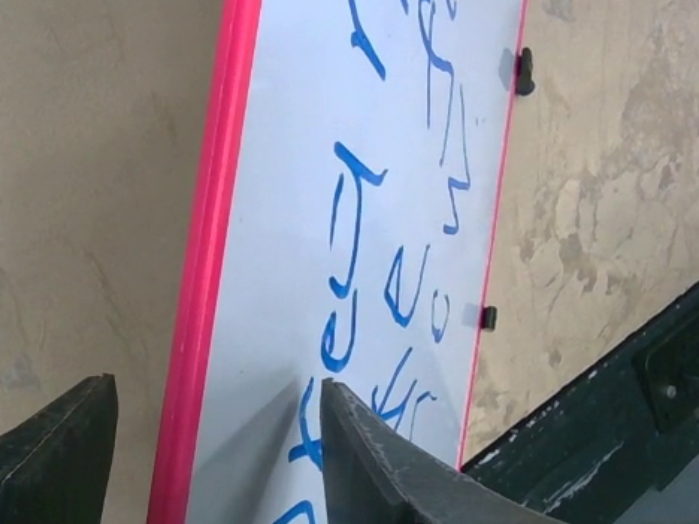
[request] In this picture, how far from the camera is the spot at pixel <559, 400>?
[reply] 46.7 cm
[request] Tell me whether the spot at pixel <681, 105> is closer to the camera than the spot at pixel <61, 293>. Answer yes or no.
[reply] No
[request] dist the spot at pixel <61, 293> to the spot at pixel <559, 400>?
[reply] 34.5 cm
